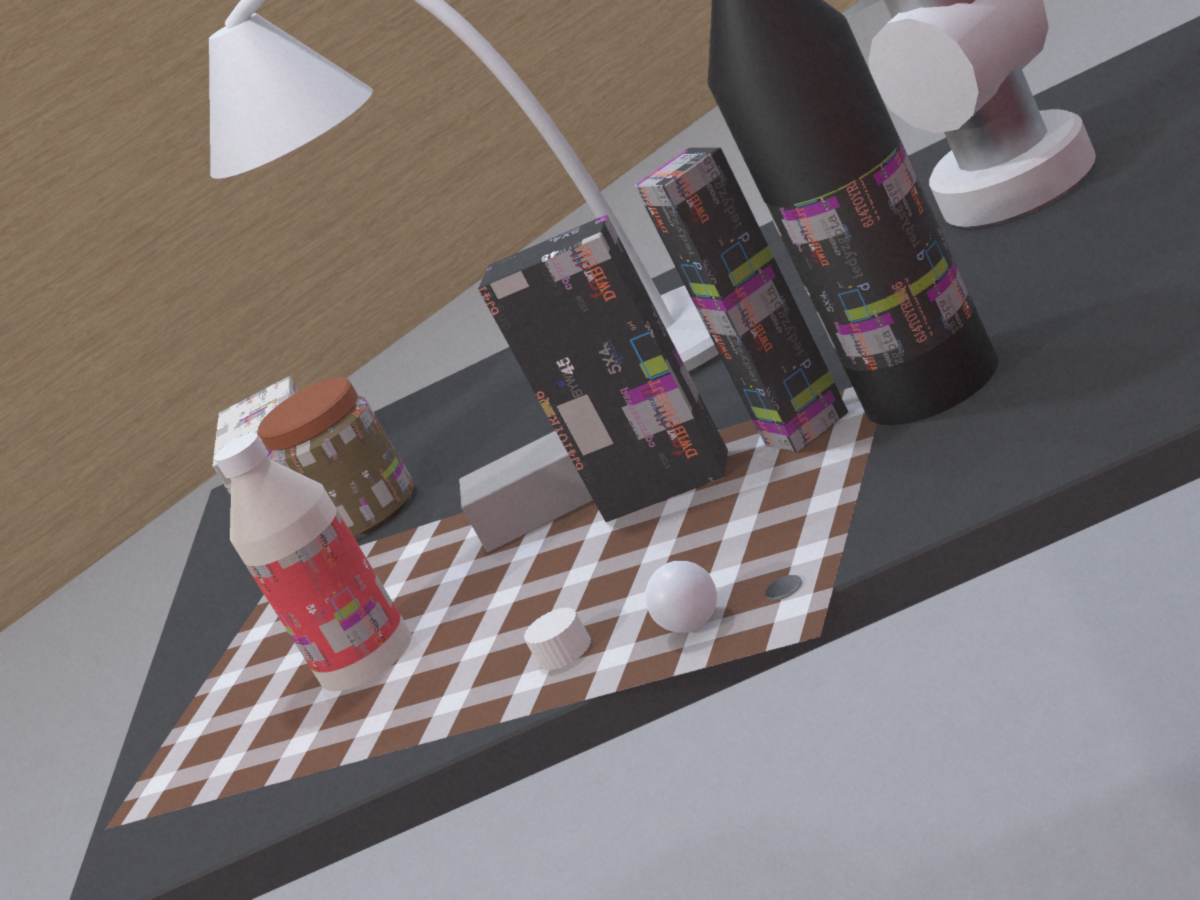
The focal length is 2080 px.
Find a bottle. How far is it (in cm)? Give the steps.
Position in the image: (310, 568)
Edges: (231, 441), (377, 675)
Size in the image = sqrt((377 - 231)^2 + (675 - 441)^2) = 276 px
Real size ≈ 17.2 cm
Distance = focal length * real size / size in the image = 2080 * 17.2 / 276 = 129.6 cm
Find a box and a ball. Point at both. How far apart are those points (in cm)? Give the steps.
Box: at (605, 369), depth ≈ 128.8 cm
Ball: at (681, 596), depth ≈ 113.5 cm
Difference in the image plane ≈ 13.6 cm
Depth difference = 128.8 - 113.5 = 15.3 cm
Straight-line distance = sqrt(difference in the image plane^2 + depth difference^2) = sqrt(13.6^2 + 15.3^2) = 20.5 cm
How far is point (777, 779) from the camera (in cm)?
262.8
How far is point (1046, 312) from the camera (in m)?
1.303
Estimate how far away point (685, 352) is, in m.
1.486
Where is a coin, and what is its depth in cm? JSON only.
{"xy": [783, 587], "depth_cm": 114.8}
